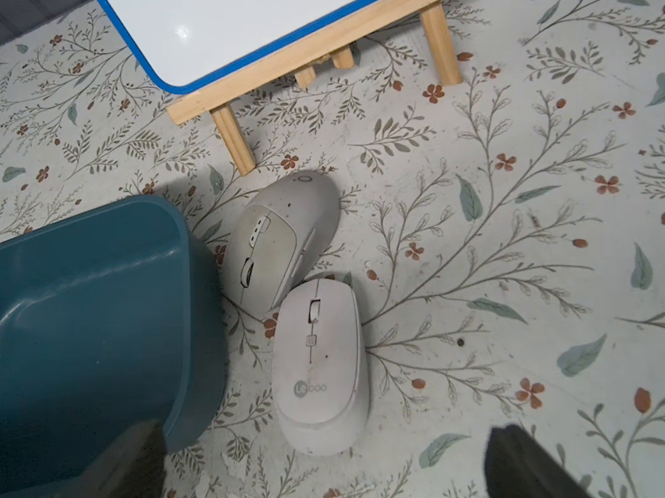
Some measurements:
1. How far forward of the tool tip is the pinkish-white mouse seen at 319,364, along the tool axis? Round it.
13 cm
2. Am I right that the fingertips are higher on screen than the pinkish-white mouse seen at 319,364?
no
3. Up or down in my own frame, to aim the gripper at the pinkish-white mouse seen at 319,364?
down
